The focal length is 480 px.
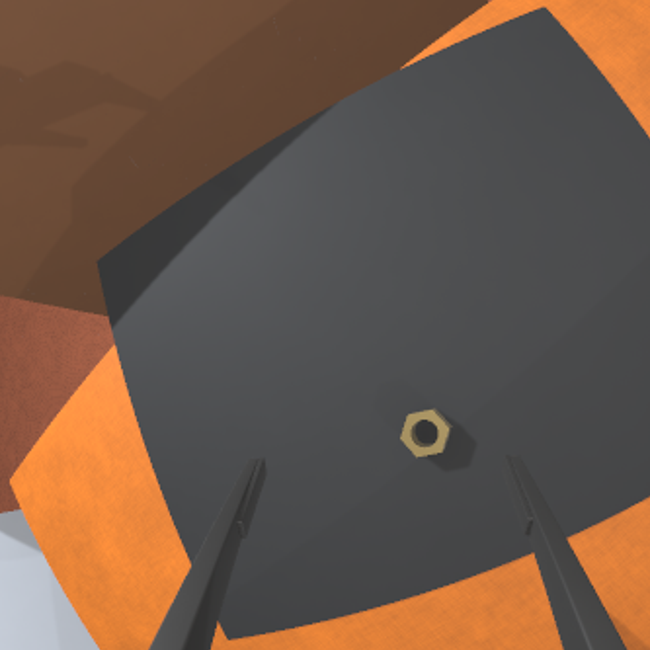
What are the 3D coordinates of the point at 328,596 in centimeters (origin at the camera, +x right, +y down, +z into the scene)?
(-0.2, 18.3, 29.2)

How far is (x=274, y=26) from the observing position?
553 mm

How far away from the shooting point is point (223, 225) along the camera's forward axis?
1.155ft

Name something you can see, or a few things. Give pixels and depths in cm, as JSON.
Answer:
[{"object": "nut", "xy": [420, 446], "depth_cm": 27.1}]

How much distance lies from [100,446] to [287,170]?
0.274 metres

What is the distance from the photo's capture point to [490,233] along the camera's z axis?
28.1 centimetres

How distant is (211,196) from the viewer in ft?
1.181

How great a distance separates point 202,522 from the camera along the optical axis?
332 millimetres

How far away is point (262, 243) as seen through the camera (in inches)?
13.29

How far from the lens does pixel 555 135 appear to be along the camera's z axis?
271 mm

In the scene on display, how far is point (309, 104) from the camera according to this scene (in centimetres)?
72.6

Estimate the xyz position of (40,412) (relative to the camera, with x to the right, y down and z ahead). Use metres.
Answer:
(-1.058, 0.322, 1.554)
